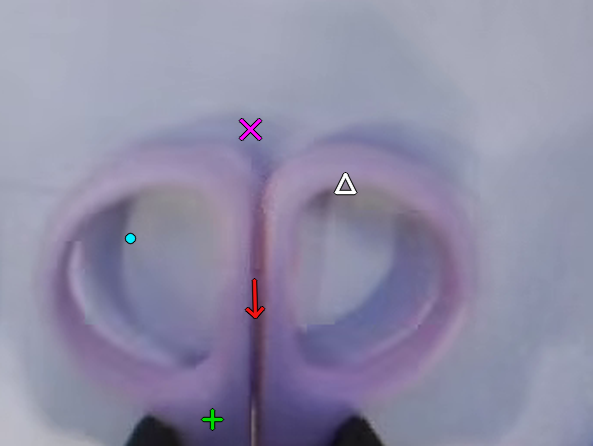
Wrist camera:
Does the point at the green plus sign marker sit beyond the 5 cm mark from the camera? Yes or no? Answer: Yes.
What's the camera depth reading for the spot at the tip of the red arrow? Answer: From where the picture was taken, the spot at the tip of the red arrow is about 10.6 cm away.
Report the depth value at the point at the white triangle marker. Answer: The point at the white triangle marker lies at roughly 10.0 cm from the camera.
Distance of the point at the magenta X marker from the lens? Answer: From the viewpoint of this photo, the point at the magenta X marker is 10.1 cm away.
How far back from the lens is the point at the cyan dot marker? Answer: The estimated depth of the point at the cyan dot marker from the camera is 10.6 cm.
